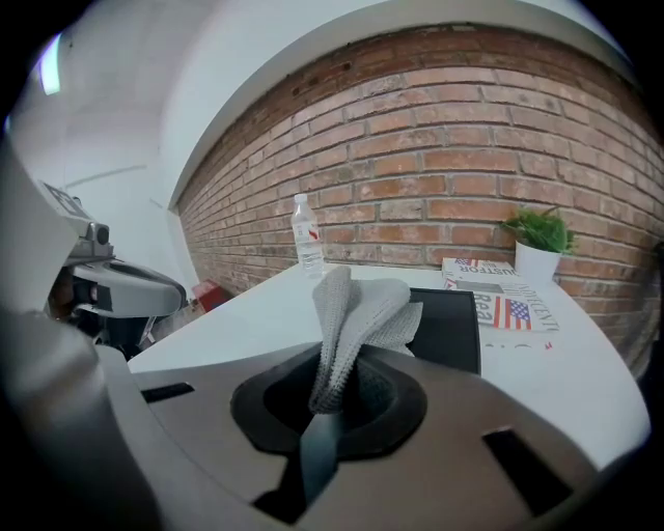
How far does the point at x=430, y=211 sit from the telephone located at x=448, y=328?

0.337 m.

what is distance of the telephone located at x=448, y=328 to the camera

0.096 m.

How far does the camera sit from the point at x=200, y=221?

1.127 m.

between the point at x=268, y=241 and the point at x=309, y=139 which is further from camera

The point at x=268, y=241.

From the camera's point of view, is the point at x=430, y=211 or the point at x=331, y=207 farther away?

The point at x=331, y=207.

How far does the point at x=455, y=216 sit from the point at x=268, y=241?

0.703 m.

